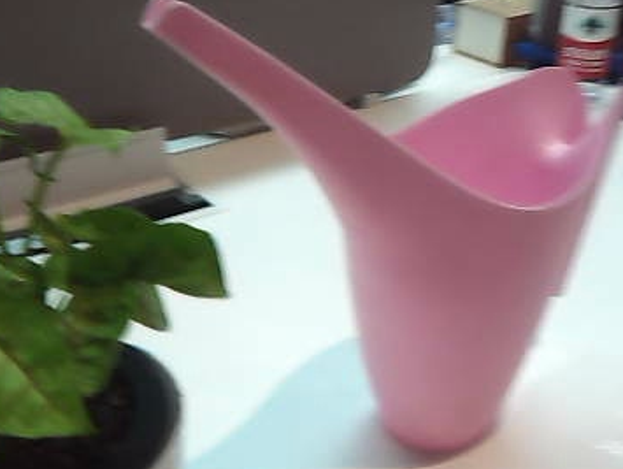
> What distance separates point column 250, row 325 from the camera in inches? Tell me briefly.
Roughly 24.9 in from the viewpoint.
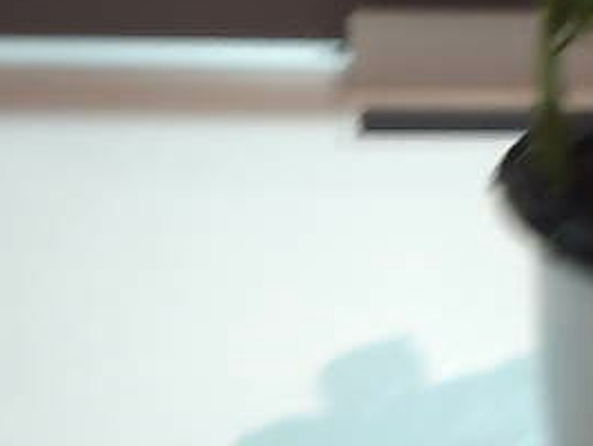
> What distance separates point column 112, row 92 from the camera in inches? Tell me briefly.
Roughly 28.9 in from the viewpoint.
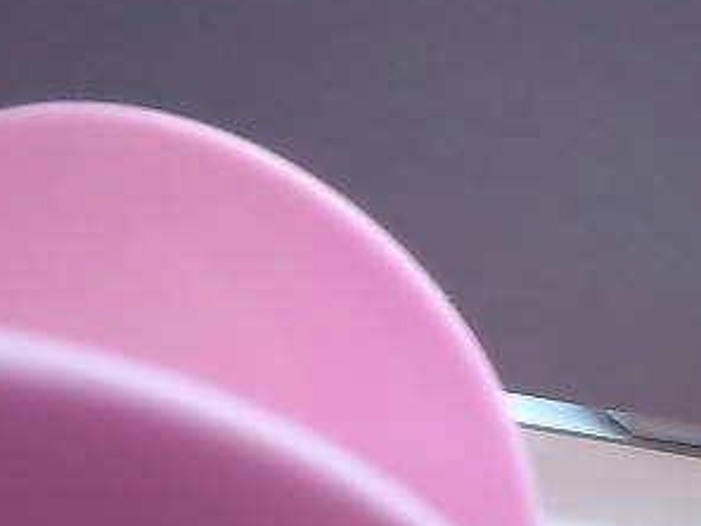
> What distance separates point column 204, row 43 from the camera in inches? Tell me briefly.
Roughly 21.1 in from the viewpoint.
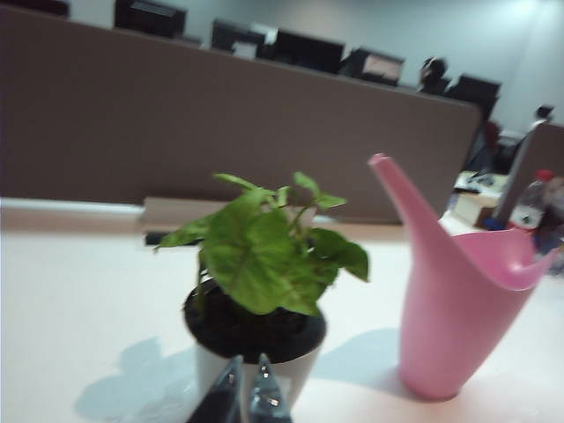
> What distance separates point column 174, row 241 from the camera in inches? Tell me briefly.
Roughly 12.5 in from the viewpoint.
